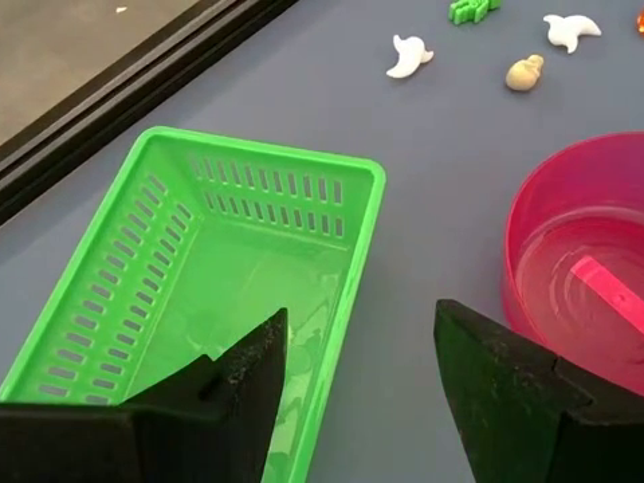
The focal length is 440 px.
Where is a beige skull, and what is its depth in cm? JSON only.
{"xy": [526, 71], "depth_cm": 24.2}
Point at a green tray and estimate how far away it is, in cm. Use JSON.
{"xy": [213, 269], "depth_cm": 22.6}
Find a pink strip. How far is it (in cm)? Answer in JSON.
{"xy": [623, 307], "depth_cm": 19.0}
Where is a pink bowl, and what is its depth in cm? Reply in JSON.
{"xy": [629, 255], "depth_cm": 20.0}
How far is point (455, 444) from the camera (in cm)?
18.0
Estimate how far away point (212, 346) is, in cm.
20.9
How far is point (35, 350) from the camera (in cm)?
15.9
